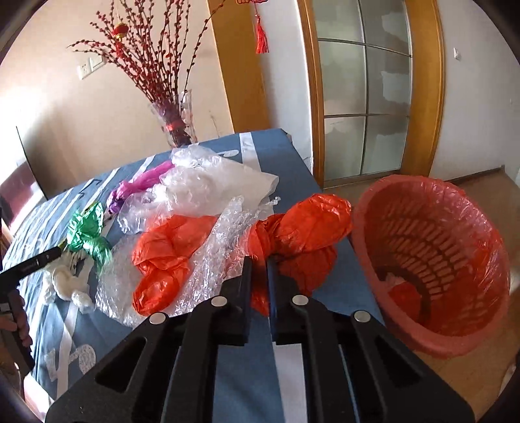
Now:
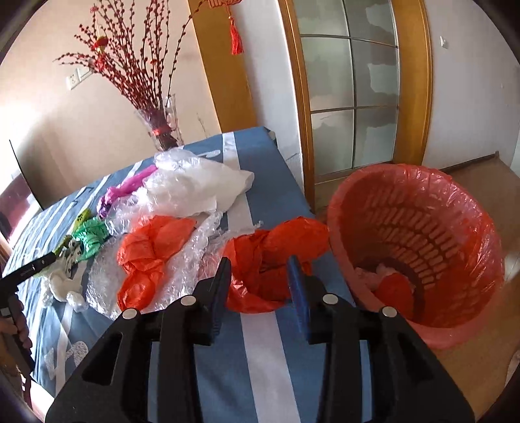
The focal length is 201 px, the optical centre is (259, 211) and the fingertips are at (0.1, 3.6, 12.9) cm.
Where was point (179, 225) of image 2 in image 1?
[200, 223]
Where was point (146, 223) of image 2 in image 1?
[164, 222]
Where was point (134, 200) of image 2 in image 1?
[150, 197]
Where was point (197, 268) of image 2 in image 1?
[222, 266]
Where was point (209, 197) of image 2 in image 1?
[233, 198]
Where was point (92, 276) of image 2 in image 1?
[103, 278]
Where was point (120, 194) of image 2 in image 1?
[133, 189]
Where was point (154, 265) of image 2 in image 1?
[177, 262]
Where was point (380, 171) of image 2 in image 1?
[398, 182]
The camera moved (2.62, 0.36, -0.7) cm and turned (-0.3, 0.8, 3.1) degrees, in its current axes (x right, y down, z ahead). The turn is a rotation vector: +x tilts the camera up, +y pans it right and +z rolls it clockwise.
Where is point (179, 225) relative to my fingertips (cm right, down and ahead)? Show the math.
In image 1: (200, 223)
Lens distortion: too large to triangulate
Estimated depth ~ 20.5 cm
Right of the camera ~ -8.6 cm
Down from the camera ~ 1.5 cm
From the fingertips = (right, down, depth) - fingertips = (-8.6, 1.5, 20.5) - (0.1, 3.6, 12.9) = (-8.7, -2.1, 7.6) cm
If I closed now, would that point be between the fingertips? no
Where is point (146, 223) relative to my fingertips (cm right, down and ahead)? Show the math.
In image 1: (164, 222)
Lens distortion: too large to triangulate
Estimated depth ~ 20.7 cm
Right of the camera ~ -13.1 cm
Down from the camera ~ 1.3 cm
From the fingertips = (right, down, depth) - fingertips = (-13.1, 1.3, 20.7) - (0.1, 3.6, 12.9) = (-13.2, -2.3, 7.8) cm
If I closed now, would that point be between the fingertips? no
